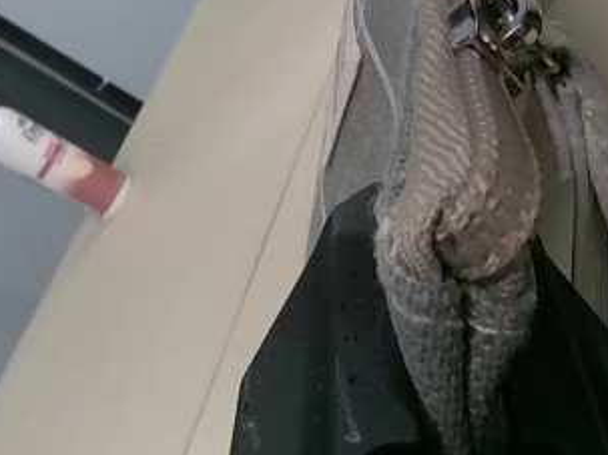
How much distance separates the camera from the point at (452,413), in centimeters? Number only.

6.3

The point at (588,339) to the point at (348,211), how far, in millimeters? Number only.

27

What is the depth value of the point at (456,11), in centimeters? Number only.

8.3

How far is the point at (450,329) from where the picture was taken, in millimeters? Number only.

62

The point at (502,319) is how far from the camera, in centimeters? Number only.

6.3

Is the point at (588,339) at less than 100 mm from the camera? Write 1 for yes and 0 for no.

1

